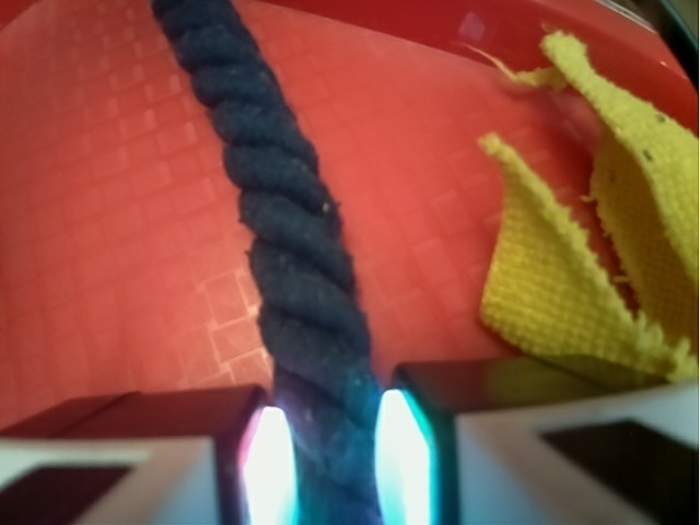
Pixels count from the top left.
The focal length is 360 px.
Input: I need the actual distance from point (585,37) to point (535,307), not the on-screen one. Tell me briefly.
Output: Roughly 2.7 inches in a straight line.
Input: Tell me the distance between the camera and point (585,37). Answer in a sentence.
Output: It's roughly 3.1 inches from the lens.
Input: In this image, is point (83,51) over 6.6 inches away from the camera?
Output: no
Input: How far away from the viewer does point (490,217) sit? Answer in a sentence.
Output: I'd say 3.1 inches.
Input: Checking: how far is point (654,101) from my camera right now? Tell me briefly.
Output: Approximately 3.2 inches.
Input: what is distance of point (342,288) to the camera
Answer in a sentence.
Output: The camera is 2.9 inches from point (342,288).
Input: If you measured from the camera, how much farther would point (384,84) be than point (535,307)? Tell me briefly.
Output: About 0.9 inches further away.
